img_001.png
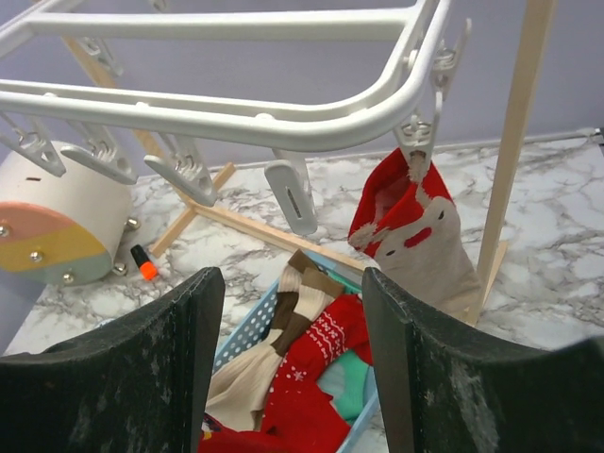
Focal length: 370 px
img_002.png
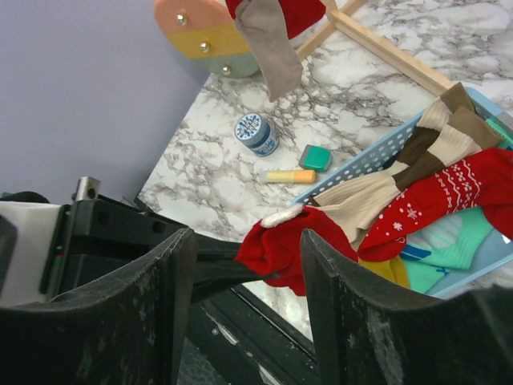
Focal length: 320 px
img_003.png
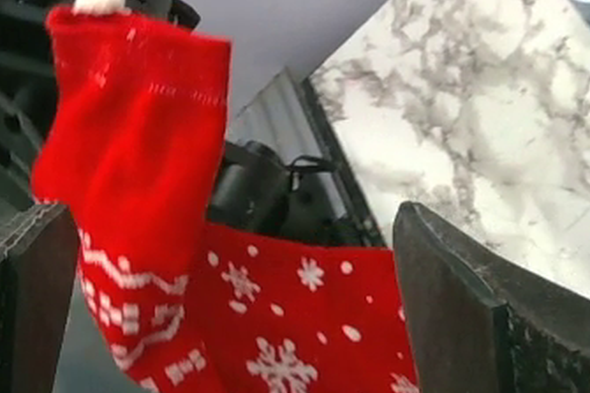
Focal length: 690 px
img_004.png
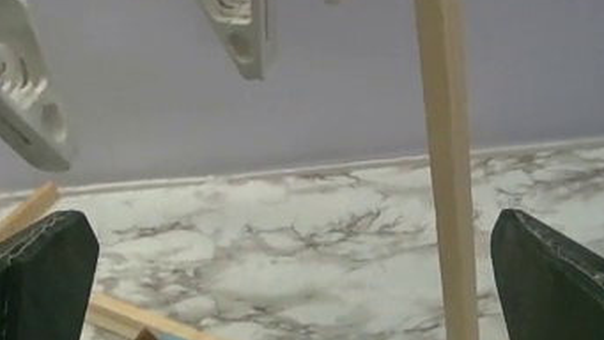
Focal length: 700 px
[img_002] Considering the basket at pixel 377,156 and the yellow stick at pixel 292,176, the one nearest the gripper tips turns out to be the basket.
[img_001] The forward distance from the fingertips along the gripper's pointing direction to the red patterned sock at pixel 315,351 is 0.11m.
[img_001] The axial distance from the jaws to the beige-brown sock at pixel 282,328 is 0.16m.
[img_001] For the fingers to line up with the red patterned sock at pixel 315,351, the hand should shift 0.02m right.
